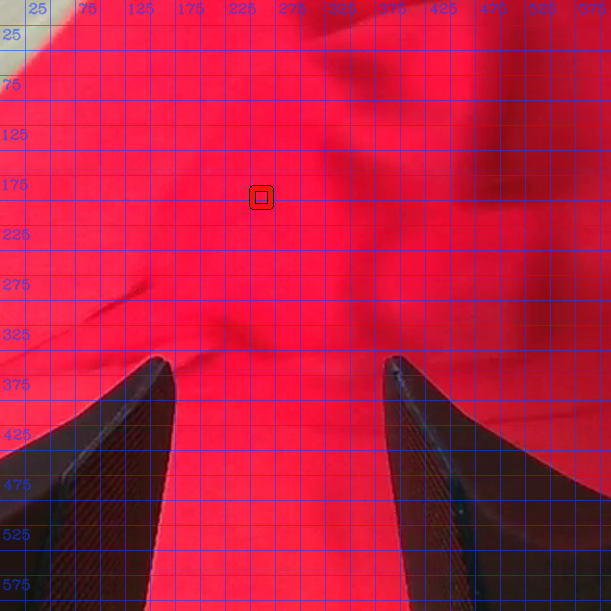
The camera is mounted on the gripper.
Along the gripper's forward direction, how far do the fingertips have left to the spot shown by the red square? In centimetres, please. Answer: 9.2
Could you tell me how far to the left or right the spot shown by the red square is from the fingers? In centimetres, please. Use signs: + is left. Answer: 0.7
